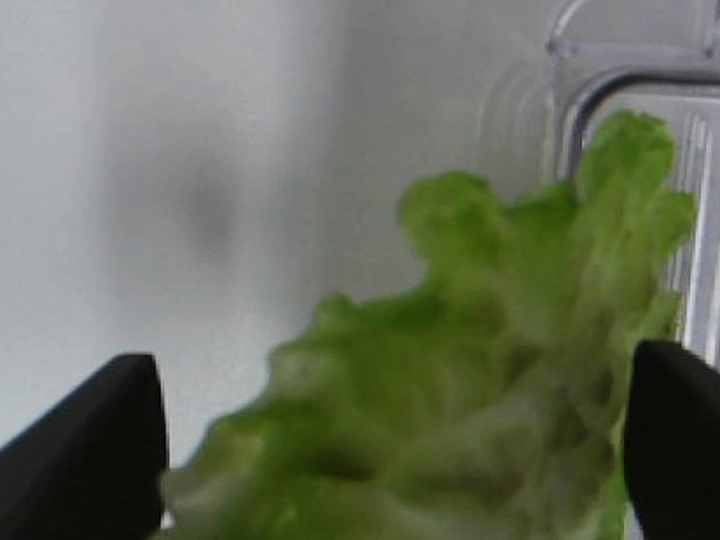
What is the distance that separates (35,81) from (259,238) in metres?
0.048

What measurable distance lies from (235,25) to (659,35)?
0.077 m

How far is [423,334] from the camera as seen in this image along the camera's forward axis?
0.318ft

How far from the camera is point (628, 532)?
0.181 m

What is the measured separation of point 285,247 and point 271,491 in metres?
0.073

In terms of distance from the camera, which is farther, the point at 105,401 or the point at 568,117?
the point at 568,117

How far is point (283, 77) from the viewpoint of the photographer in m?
0.153

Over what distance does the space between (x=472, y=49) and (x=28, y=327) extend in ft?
0.315

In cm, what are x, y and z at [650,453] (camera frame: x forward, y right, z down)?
(11.3, 3.7, 2.3)

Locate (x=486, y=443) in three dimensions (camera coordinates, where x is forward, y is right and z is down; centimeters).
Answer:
(10.0, 1.4, 1.9)

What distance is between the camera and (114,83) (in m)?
0.152

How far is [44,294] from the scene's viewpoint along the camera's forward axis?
16.2 cm

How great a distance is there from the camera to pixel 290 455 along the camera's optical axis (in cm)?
9.4

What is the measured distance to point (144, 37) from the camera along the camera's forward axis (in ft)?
0.491

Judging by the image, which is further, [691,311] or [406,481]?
[691,311]

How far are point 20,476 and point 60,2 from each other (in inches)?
3.55

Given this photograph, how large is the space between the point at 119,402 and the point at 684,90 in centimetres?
11.3

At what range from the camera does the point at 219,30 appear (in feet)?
0.492

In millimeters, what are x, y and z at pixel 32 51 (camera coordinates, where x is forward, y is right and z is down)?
(150, -57, -38)

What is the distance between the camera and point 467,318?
9.7cm

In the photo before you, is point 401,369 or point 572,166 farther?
point 572,166
